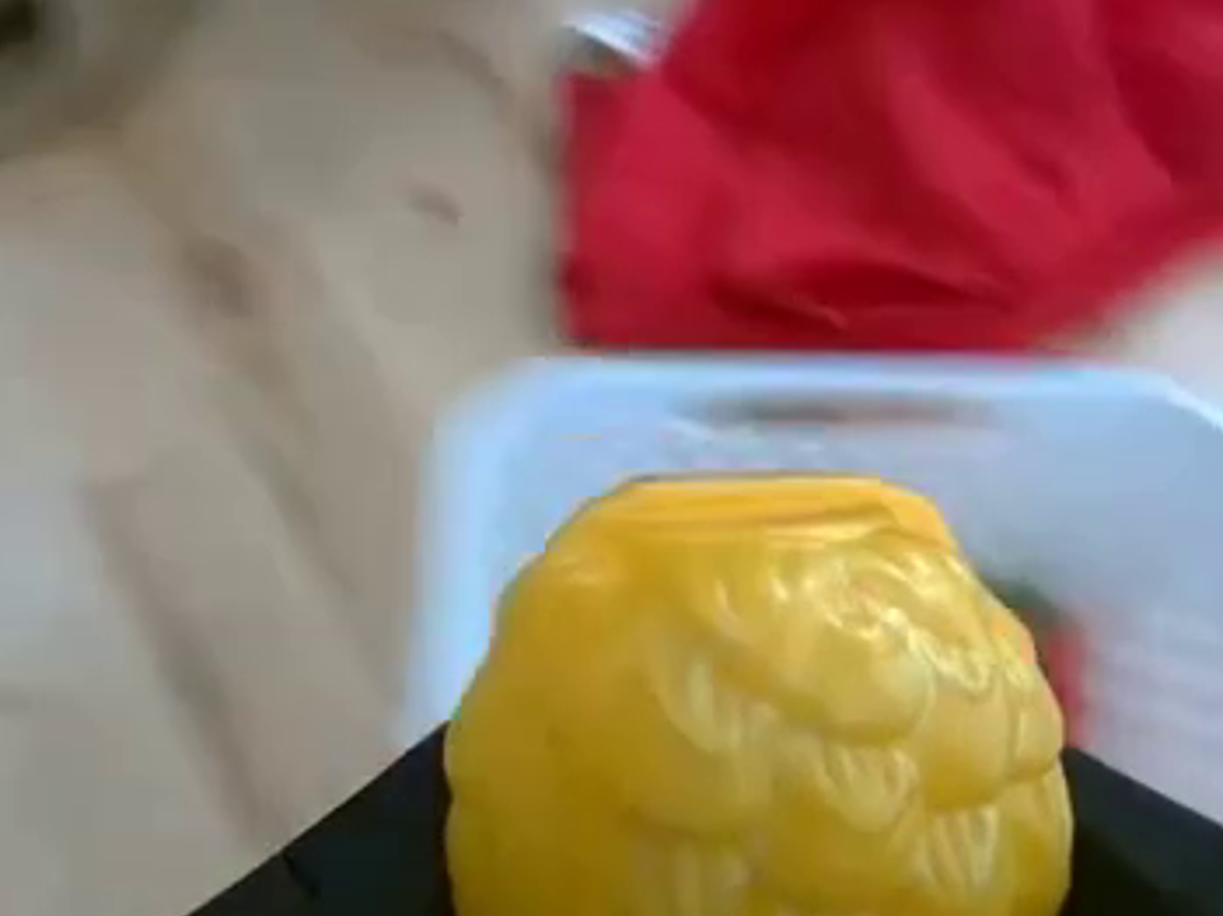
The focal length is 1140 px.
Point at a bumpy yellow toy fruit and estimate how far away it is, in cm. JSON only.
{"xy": [763, 816], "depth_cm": 6.9}
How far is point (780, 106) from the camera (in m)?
0.36
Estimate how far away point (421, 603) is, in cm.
27.9
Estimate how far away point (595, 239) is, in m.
0.32
